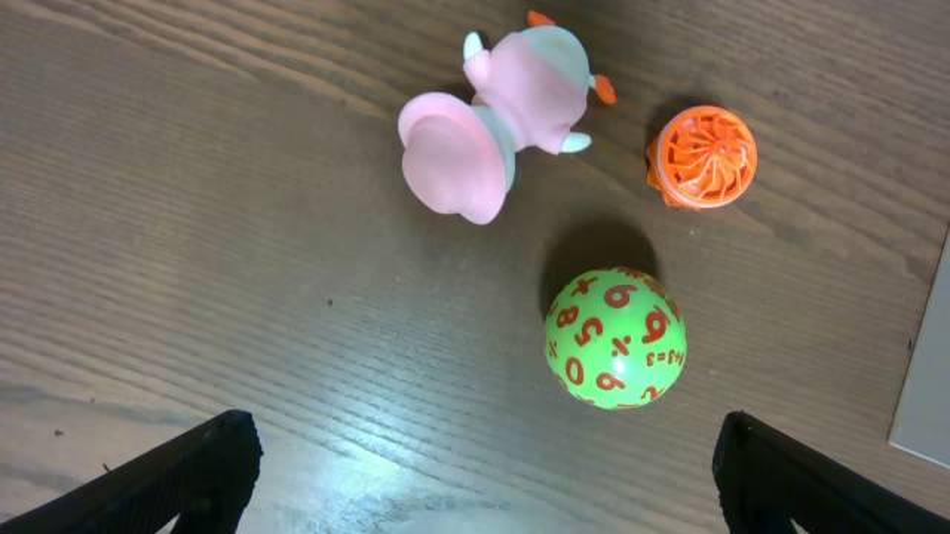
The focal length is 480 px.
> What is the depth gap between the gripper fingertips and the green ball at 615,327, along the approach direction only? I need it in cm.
It's 10.0 centimetres.
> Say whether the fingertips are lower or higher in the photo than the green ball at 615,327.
The fingertips are lower in the photo.
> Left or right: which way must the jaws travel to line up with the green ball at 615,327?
Right, no doubt.
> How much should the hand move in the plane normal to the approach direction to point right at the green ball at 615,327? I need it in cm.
Move 5.8 centimetres to the right and 3.9 centimetres down.
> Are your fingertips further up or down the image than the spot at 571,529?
In the image, the fingertips appear further up.
